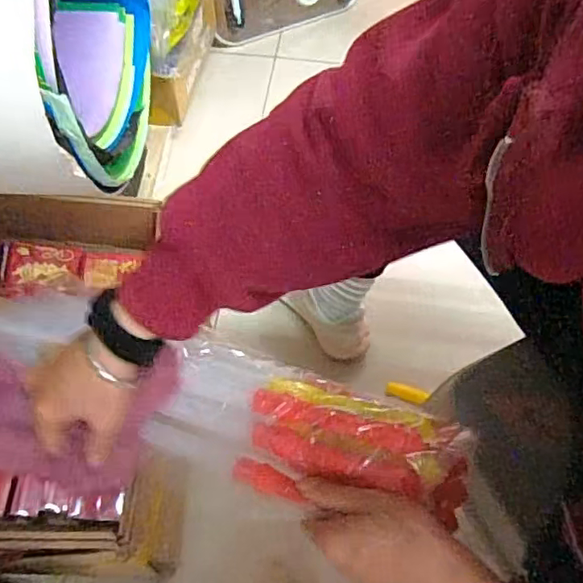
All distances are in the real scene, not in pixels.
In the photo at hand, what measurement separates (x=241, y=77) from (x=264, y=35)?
163mm

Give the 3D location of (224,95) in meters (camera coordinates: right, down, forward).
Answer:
(-0.143, -0.418, 1.216)

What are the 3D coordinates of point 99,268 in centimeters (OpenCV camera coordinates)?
(-24.1, -2.9, 71.4)

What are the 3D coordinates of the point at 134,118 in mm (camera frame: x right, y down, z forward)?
(-127, -139, 460)

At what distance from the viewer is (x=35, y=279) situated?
2.283ft

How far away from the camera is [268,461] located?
18.05 inches

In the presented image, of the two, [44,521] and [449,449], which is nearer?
[449,449]

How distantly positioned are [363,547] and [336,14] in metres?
1.391

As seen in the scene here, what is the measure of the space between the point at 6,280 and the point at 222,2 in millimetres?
893

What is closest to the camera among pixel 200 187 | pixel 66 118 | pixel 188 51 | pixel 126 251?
pixel 66 118

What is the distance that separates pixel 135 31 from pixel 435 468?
41.8 cm

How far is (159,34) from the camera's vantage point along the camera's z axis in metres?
1.055

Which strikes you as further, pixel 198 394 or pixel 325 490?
pixel 198 394

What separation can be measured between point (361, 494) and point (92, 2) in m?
0.428

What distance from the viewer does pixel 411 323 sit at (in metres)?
0.993

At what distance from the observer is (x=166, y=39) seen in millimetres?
1050

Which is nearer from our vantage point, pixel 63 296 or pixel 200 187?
pixel 200 187

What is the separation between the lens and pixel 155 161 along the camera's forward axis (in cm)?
116.2

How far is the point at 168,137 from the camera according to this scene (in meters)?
1.167

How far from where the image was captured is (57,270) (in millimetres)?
704

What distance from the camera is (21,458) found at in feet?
1.792

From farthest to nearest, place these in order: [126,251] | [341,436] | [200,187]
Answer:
[126,251]
[341,436]
[200,187]

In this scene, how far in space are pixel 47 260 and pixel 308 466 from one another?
0.449 metres
